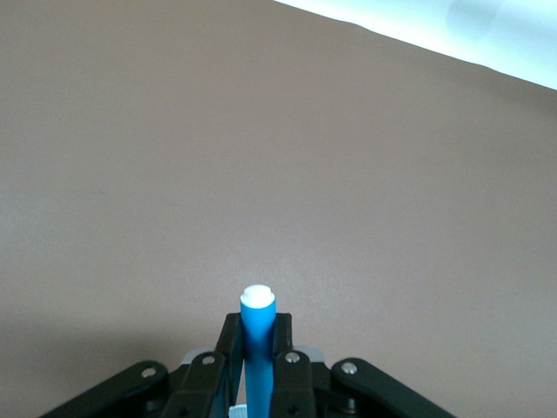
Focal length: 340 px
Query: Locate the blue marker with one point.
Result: (258,334)
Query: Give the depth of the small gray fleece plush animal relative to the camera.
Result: This photo doesn't show any small gray fleece plush animal.
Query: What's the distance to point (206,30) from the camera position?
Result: Roughly 40.8 cm from the viewpoint.
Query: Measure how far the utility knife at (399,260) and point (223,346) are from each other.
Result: I'd need a view that shows the utility knife, and this one doesn't.
